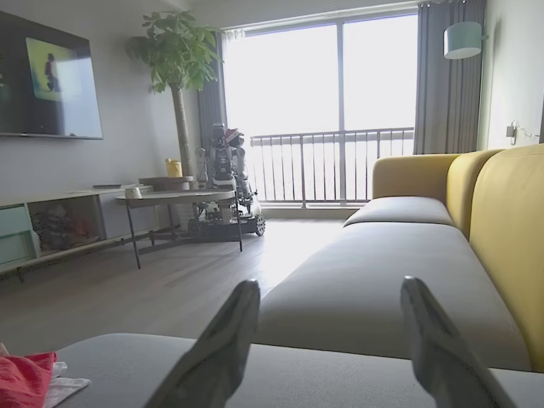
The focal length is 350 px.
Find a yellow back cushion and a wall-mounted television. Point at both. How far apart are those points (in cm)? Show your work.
Yellow back cushion: pixel (468, 165), depth ≈ 167.3 cm
Wall-mounted television: pixel (24, 95), depth ≈ 204.5 cm
Gap in the image plane ≈ 252.5 cm
Depth gap = 204.5 − 167.3 = 37.2 cm
Distance = √(gap in the image plane² + depth gap²) = √(252.5² + 37.2²) = 255.2 cm
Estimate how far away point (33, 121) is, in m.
2.11
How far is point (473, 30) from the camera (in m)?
2.55
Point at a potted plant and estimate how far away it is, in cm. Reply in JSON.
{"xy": [176, 46], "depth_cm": 285.4}
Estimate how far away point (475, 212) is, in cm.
135.6
